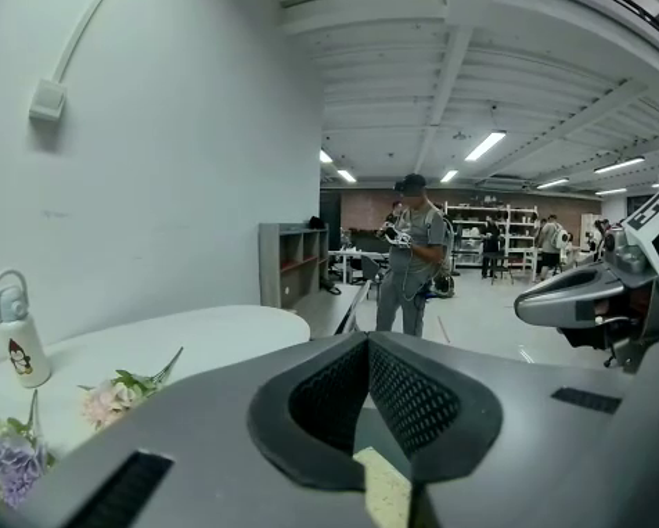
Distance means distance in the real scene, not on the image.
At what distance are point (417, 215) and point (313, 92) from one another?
1.463 meters

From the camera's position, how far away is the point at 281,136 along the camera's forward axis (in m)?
1.219

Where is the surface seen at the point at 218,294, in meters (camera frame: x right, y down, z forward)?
(-0.502, 0.145, 0.916)

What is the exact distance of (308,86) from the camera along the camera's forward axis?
1.406 meters

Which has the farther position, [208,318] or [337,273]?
[337,273]

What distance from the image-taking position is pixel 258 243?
1169 millimetres

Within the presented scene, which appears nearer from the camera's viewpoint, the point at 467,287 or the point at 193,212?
the point at 193,212

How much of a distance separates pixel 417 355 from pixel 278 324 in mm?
589

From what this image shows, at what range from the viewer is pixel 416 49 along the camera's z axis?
3.618ft

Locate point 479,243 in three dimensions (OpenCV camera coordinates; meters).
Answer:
(3.620, -0.412, 4.216)

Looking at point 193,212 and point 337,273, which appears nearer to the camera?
point 193,212

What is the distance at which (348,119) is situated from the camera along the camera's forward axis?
102.39 inches

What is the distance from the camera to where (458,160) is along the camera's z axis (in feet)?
11.978

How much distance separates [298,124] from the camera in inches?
54.78

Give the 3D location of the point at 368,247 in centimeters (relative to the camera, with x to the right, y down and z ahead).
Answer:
(71.5, -29.7, 373.7)

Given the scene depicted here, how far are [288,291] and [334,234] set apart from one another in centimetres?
101.9

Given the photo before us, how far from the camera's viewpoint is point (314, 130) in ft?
5.553

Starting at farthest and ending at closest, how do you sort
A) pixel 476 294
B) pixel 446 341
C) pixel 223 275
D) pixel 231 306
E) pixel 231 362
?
pixel 476 294
pixel 446 341
pixel 223 275
pixel 231 306
pixel 231 362

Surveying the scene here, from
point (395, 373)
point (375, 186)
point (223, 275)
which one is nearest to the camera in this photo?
point (395, 373)

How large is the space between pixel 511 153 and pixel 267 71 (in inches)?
180.13

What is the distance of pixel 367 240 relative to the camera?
373.2cm

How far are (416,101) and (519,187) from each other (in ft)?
13.230

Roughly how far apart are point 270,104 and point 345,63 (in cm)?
113.6
